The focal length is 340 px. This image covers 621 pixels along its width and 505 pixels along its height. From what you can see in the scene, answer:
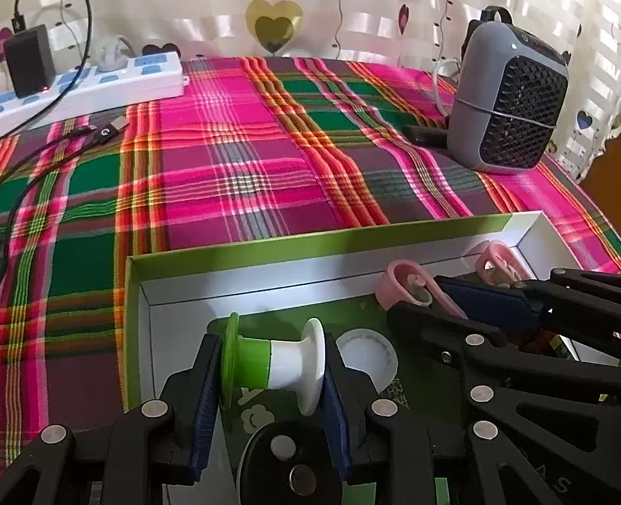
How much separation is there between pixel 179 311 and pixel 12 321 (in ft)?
0.292

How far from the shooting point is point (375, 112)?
12.20 inches

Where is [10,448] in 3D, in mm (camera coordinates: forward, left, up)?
(80, 119, -82)

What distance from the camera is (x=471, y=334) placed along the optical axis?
10.9 cm

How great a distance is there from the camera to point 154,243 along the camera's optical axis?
16.3 centimetres

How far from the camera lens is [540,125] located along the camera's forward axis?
23.2 centimetres

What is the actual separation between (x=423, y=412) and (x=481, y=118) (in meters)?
0.211

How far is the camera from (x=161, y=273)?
125 millimetres

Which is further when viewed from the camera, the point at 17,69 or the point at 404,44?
the point at 404,44

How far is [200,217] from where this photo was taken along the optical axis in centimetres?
17.9

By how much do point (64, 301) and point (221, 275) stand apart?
8.0 centimetres

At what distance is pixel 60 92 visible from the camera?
221mm

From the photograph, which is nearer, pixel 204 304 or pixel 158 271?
pixel 158 271

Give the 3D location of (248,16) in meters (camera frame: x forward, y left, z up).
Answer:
(0.328, 0.064, 0.279)

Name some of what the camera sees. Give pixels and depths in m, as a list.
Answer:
- power strip (72,98): 0.226 m
- white round cap (368,353): 0.126 m
- green-and-white spool (274,366): 0.101 m
- pink clip (404,281): 0.154 m
- green-rimmed box (321,239): 0.140 m
- small grey heater (509,101): 0.211 m

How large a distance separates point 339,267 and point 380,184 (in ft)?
0.309

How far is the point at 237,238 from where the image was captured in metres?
0.174

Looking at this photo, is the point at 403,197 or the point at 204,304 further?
the point at 403,197
